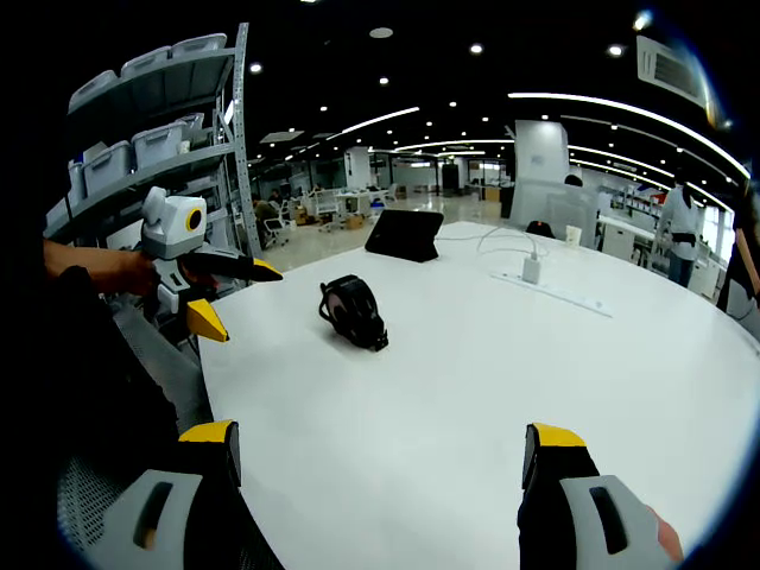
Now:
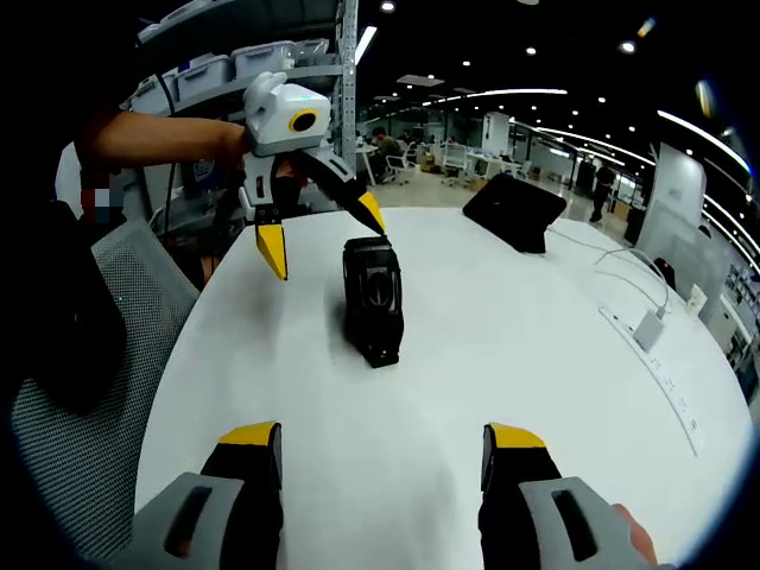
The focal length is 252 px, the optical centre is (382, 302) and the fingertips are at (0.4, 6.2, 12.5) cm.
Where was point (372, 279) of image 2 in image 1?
[359, 297]
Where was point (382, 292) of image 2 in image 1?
[369, 301]
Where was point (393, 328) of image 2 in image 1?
[378, 323]
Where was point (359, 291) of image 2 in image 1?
[355, 307]
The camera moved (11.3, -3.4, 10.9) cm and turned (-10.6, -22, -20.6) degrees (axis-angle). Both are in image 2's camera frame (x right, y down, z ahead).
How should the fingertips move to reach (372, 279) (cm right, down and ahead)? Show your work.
In image 1: (359, 297)
Lens distortion: small
With the camera's turn undone = (359, 297) rotated by (10.6, 22, 20.6) degrees = (469, 259)
Parallax in x = 469 - 372 = 97 px
Pixels from centre = 469 - 382 = 87 px
Depth = (focal length * move right - pixels from centre * move ahead) / parallax = (252 * 11.3 - 87 * 10.9) / 97 = (2847.6 - 948.3) / 97 = 1899.3 / 97 = 19.6 cm
Right of the camera = (x - centre x) * depth / focal length = (372 - 382) * 19.6 / 252 = -0.8 cm
Down from the camera = (y - centre y) * depth / focal length = (279 - 302) * 19.6 / 252 = -1.8 cm
From the fingertips = (right, down, depth) - fingertips = (-0.8, -1.8, 19.6) - (0.4, 6.2, 12.5) = (-1.2, -8.0, 7.1) cm
Would the fingertips close on that exact spot? no
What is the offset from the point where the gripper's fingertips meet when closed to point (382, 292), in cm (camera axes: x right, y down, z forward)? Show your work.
In image 1: (369, 301)
Lens distortion: small
With the camera's turn undone = (369, 301) rotated by (10.6, 22, 20.6) degrees = (478, 266)
Parallax in x = 478 - 382 = 96 px
Pixels from centre = 478 - 382 = 96 px
Depth = (focal length * move right - pixels from centre * move ahead) / parallax = (252 * 11.3 - 96 * 10.9) / 96 = (2847.6 - 1046.4) / 96 = 1801.2 / 96 = 18.8 cm
Right of the camera = (x - centre x) * depth / focal length = (382 - 382) * 18.8 / 252 = 0.0 cm
Down from the camera = (y - centre y) * depth / focal length = (292 - 302) * 18.8 / 252 = -0.7 cm
From the fingertips = (right, down, depth) - fingertips = (0.0, -0.7, 18.8) - (0.4, 6.2, 12.5) = (-0.4, -6.9, 6.3) cm
Would the fingertips close on that exact spot? no
